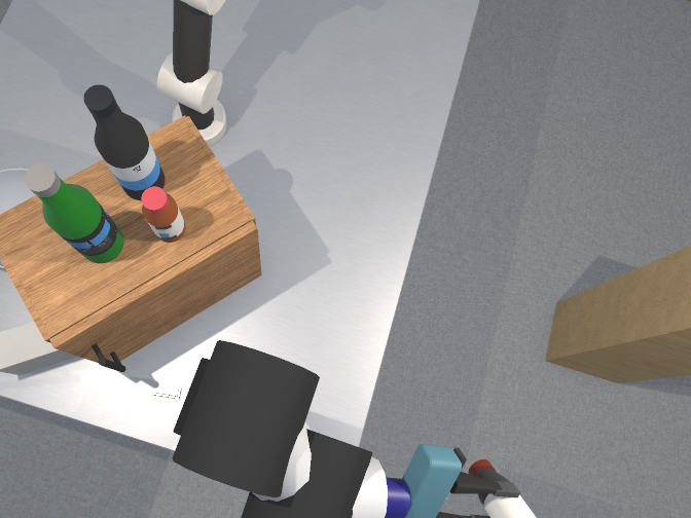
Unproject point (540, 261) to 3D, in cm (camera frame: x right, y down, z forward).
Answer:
(65.8, 0.8, 212.2)

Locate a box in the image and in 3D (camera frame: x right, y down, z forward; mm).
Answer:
[23,350], at (-516, 147, 957)

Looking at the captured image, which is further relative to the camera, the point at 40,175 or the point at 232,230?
the point at 232,230

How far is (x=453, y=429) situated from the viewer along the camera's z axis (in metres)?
1.945

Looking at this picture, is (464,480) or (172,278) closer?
(464,480)

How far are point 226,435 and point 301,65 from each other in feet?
3.009

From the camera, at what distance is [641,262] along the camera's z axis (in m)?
2.162

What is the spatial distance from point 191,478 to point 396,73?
1303 mm

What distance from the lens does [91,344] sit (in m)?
0.868

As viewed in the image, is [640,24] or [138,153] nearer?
[138,153]

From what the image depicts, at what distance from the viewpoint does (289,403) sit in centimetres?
53.9

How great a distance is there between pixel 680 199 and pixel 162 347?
193.7cm

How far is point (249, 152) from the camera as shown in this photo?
1192 millimetres

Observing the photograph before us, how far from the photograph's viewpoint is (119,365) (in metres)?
0.944

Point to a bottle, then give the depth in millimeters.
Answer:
(499,503), 695 millimeters

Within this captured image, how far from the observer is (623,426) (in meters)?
2.009

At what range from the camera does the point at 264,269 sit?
1.136m

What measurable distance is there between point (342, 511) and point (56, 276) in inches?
19.59

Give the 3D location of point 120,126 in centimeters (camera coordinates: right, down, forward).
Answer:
(-25.2, -14.8, 67.6)
